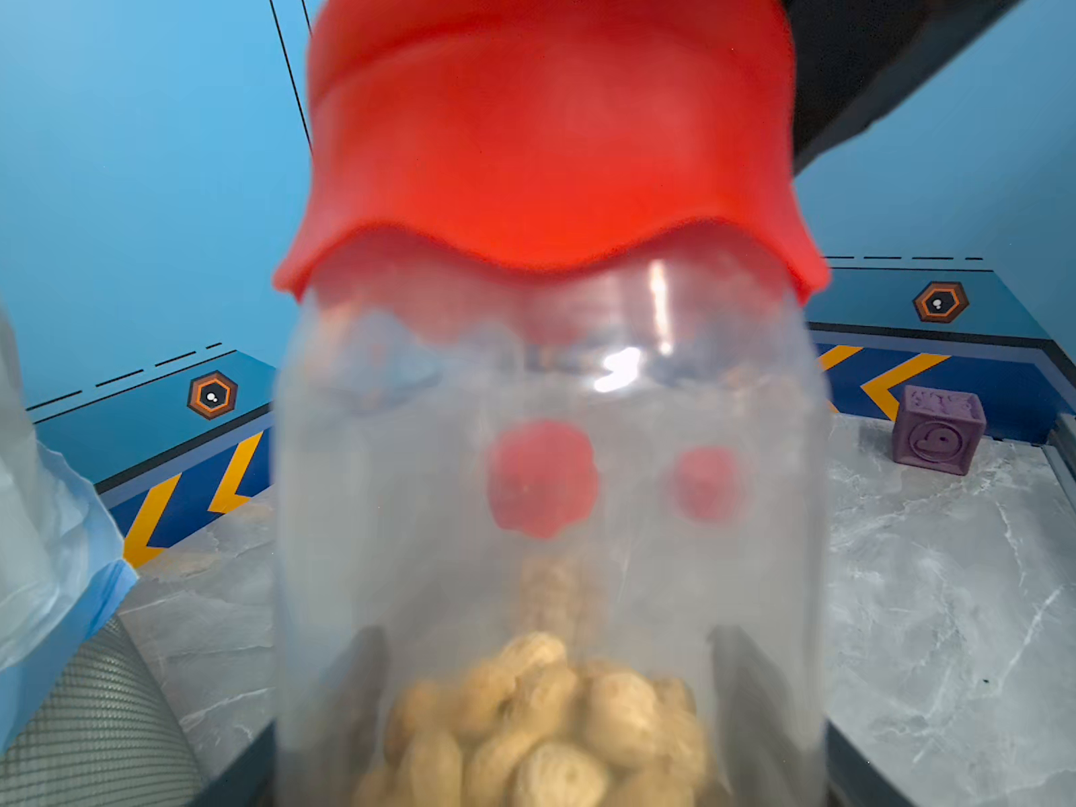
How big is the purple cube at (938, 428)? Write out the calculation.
Physical size ≈ 7.0 cm
Edges: (931, 468), (946, 391)
Size in pixels = √((946 - 931)² + (468 - 391)²) = 78 px
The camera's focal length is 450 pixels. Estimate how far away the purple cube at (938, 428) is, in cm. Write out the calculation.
Depth = focal length × physical size / size in pixels = 450 × 7.0 / 78 = 40.4 cm
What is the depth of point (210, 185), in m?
0.448
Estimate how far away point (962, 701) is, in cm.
25.8
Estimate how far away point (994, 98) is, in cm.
41.8
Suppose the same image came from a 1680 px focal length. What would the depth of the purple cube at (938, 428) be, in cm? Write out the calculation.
Depth = focal length × physical size / size in pixels = 1680 × 7.0 / 78 = 150.8 cm
